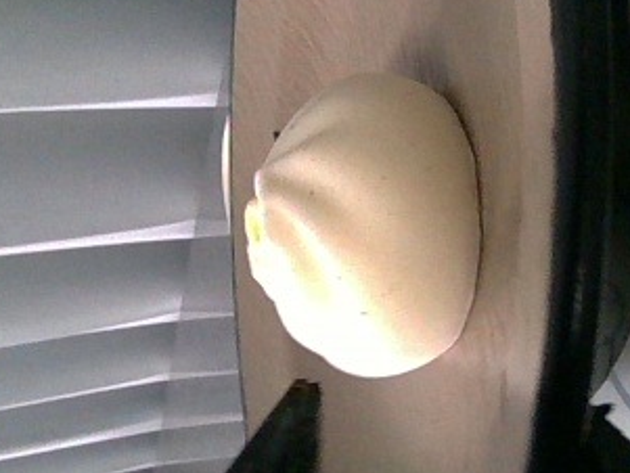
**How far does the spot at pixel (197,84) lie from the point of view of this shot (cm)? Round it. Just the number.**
52

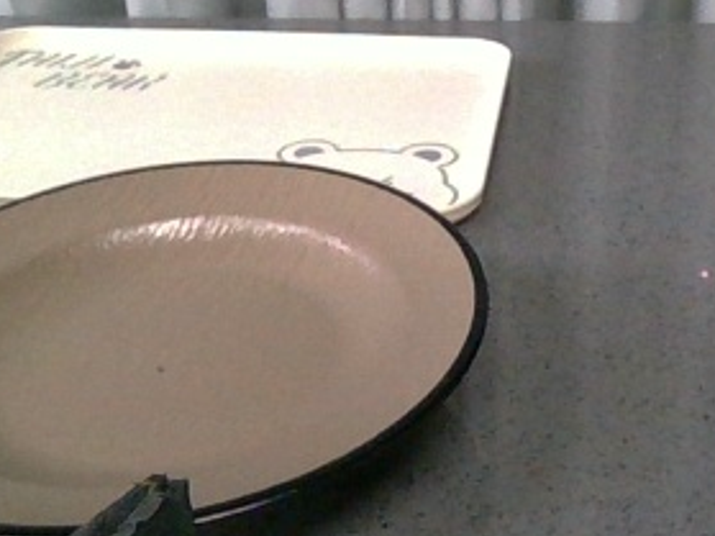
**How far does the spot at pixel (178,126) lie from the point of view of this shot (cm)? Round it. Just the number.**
63

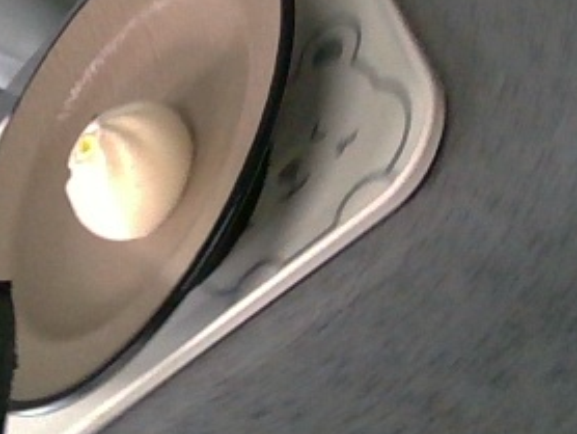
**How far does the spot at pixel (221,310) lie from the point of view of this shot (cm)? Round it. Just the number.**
32

